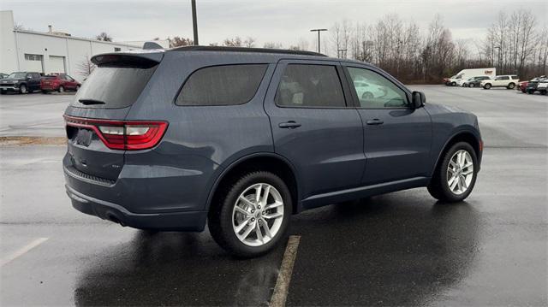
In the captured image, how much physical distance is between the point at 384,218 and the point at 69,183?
330cm

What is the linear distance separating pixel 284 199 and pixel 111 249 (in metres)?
1.71

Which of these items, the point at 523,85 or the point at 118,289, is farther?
the point at 523,85

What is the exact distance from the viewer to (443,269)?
3.87 meters

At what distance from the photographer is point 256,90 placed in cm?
416

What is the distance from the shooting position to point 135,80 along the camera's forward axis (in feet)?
12.4

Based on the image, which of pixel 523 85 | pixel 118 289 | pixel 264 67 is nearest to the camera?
pixel 118 289

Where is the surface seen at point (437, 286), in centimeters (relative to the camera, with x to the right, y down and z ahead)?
(123, 100, 357)

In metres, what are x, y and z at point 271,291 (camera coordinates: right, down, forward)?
(-0.02, 1.03, 3.51)

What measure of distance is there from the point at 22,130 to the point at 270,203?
12852 mm

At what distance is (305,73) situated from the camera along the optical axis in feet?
15.0

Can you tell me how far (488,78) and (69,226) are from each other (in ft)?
212

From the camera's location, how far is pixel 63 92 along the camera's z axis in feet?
137

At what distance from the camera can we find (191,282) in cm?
369

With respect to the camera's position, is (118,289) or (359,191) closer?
(118,289)

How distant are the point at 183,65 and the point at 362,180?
2188mm

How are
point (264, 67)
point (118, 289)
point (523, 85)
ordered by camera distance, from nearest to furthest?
point (118, 289)
point (264, 67)
point (523, 85)

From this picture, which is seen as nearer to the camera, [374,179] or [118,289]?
[118,289]

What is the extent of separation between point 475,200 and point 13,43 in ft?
178

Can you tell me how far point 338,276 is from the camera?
148 inches

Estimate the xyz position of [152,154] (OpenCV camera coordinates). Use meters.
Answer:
(-0.92, 0.01, 3.58)

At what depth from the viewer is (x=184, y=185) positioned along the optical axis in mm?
3695

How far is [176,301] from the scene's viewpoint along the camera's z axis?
3.38 meters
